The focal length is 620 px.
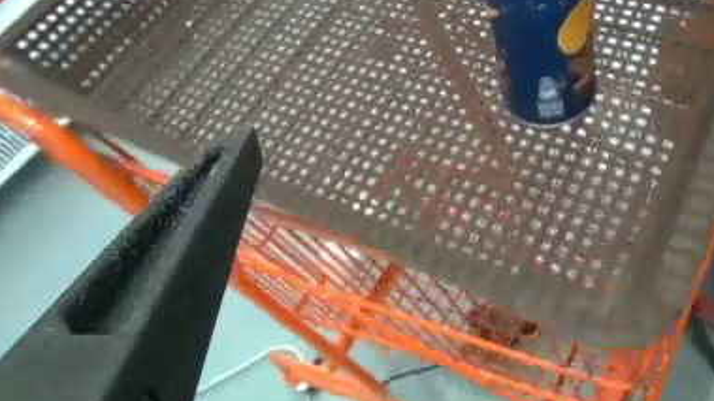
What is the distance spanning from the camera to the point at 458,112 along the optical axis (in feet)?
1.499

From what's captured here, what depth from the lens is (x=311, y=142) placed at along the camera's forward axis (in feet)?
1.580

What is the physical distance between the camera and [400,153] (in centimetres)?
45.1

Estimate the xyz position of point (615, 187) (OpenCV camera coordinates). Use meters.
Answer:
(0.167, -0.008, 0.383)

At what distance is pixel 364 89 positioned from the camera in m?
0.495

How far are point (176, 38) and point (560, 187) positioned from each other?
0.380 metres

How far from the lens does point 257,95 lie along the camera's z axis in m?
0.527

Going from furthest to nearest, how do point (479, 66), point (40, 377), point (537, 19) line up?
point (479, 66) > point (537, 19) > point (40, 377)

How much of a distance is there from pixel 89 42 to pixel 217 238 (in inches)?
20.64

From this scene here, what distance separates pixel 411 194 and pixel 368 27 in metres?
0.179

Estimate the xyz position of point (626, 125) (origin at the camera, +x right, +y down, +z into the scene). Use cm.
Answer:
(18.5, -5.2, 40.4)

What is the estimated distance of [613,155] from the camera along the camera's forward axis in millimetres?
395

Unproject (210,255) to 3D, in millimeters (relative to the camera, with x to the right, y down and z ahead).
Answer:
(-24, 9, 110)

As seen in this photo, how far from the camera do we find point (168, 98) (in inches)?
21.83

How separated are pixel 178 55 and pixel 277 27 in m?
0.093

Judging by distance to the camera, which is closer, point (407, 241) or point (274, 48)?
point (407, 241)

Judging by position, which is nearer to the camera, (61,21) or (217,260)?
(217,260)

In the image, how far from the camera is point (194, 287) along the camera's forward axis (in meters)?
0.103

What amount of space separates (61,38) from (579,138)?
434mm

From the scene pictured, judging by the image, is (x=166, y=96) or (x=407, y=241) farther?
(x=166, y=96)

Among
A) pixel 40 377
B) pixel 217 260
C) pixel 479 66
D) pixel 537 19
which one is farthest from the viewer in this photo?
pixel 479 66

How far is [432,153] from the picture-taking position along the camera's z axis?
44.3 cm
